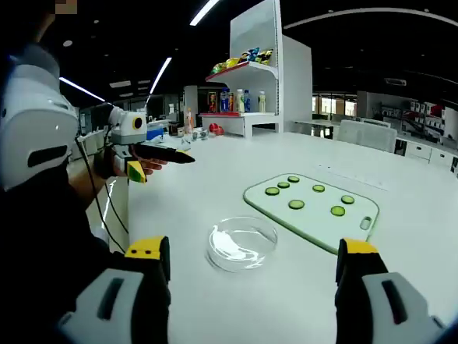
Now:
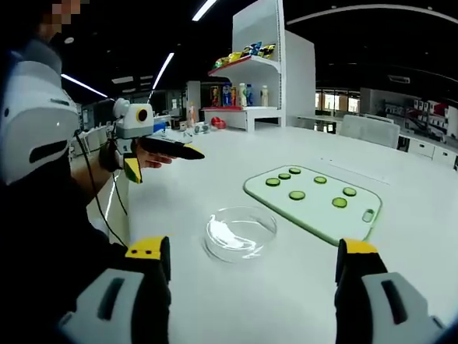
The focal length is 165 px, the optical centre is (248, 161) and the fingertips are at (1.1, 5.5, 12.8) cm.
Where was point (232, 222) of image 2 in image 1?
[234, 232]
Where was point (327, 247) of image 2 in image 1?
[327, 256]
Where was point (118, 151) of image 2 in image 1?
[118, 156]
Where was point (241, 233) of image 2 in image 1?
[243, 243]
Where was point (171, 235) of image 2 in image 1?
[172, 238]
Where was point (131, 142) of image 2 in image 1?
[127, 148]
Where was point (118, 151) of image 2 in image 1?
[117, 156]
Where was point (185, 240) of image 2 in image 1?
[189, 250]
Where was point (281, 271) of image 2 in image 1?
[282, 280]
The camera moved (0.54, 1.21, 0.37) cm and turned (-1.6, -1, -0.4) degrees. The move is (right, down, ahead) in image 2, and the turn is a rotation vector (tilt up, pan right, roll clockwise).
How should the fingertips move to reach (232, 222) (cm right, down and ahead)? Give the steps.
Same point in image 1: (234, 232)
Lens distortion: small
With the camera's turn undone = (234, 232) rotated by (1.6, 1, 0.4) degrees = (237, 226)
Disparity in x = 237 - 232 = 5 px, too small to triangulate
Estimated depth ≈ 25.8 cm
Right of the camera ≈ -2.6 cm
Down from the camera ≈ 10.1 cm
Offset = (right, down, depth) - fingertips = (-2.6, 10.1, 25.8) - (1.1, 5.5, 12.8) = (-3.7, 4.6, 13.0) cm
Would the fingertips close on that exact spot? no
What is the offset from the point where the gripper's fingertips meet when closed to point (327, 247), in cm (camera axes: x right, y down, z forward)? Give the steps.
Same point in image 1: (327, 256)
Lens distortion: too large to triangulate
Estimated depth ≈ 19.0 cm
Right of the camera ≈ 11.2 cm
Down from the camera ≈ 12.1 cm
Offset = (right, down, depth) - fingertips = (11.2, 12.1, 19.0) - (1.1, 5.5, 12.8) = (10.1, 6.6, 6.2) cm
Would the fingertips close on that exact spot? no
